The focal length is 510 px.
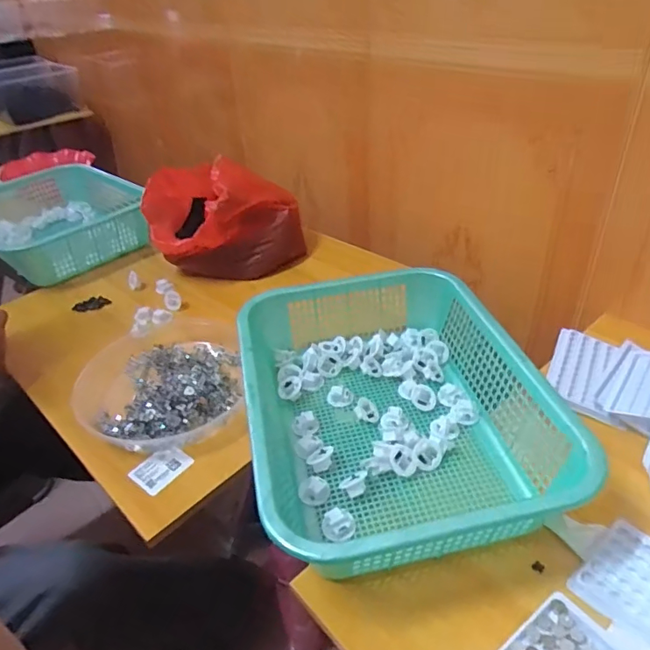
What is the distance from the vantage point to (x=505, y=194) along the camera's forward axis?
2.662 feet

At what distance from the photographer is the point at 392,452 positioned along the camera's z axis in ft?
1.800

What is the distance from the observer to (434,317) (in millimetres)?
723

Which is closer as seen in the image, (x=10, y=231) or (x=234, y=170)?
(x=234, y=170)

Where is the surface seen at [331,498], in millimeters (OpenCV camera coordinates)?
(7, 181, 530)

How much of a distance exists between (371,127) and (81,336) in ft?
2.141

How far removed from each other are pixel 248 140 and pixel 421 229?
0.567 meters

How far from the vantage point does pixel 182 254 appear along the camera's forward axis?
869 millimetres

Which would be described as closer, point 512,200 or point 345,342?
point 345,342

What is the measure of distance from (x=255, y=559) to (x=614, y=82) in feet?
3.053

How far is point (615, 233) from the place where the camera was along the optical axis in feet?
2.323

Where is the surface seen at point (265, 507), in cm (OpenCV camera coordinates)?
(-4.9, 15.0, 41.8)

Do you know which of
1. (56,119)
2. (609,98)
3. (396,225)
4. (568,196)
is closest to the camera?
(609,98)

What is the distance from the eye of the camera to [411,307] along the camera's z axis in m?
0.726

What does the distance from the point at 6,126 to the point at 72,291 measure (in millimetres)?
1987

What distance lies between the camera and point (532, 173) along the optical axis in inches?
29.86

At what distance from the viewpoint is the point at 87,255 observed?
3.276 feet

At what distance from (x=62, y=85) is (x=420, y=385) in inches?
92.32

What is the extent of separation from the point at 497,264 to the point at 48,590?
80.0 centimetres

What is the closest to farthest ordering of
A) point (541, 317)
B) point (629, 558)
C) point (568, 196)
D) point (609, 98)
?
point (629, 558) → point (609, 98) → point (568, 196) → point (541, 317)

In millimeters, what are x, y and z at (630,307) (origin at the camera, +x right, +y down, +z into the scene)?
(440, -25, 732)

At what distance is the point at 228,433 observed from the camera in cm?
64.3

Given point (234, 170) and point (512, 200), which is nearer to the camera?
point (512, 200)
